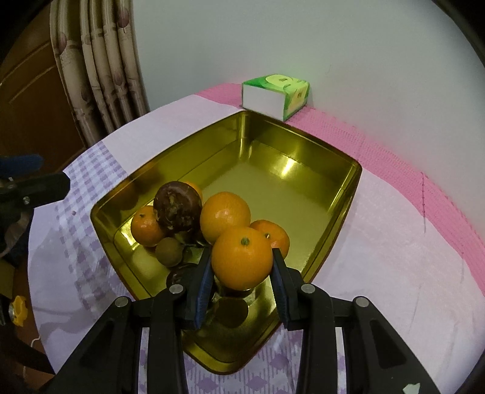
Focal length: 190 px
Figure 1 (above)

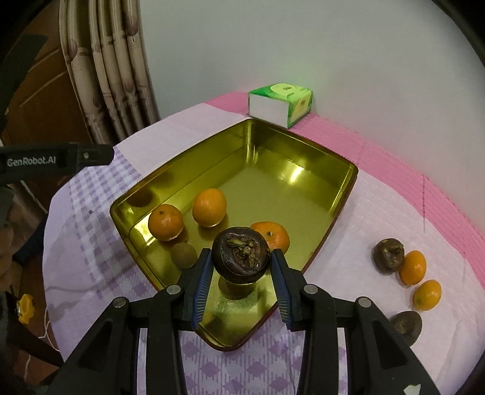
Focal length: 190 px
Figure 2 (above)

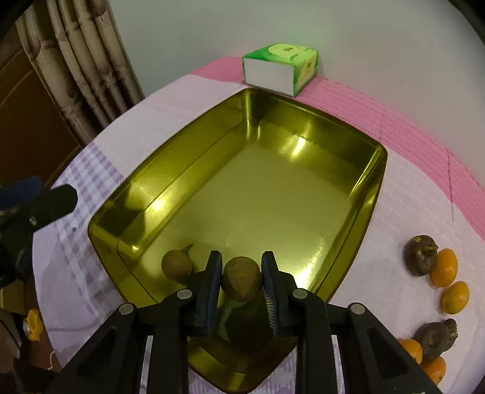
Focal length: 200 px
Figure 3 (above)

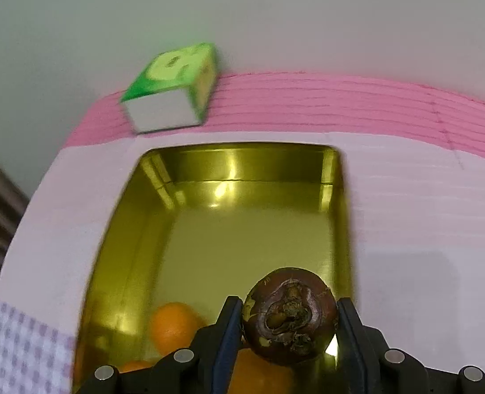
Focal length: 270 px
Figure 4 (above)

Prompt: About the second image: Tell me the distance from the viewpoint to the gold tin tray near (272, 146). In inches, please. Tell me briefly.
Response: Somewhere near 10.7 inches.

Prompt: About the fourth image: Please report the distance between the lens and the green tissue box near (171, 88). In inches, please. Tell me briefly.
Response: 11.3 inches, roughly.

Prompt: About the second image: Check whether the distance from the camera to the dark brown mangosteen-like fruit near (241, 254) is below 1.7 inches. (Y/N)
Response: N

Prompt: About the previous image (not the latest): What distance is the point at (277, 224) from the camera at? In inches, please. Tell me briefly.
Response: Depth: 6.6 inches.

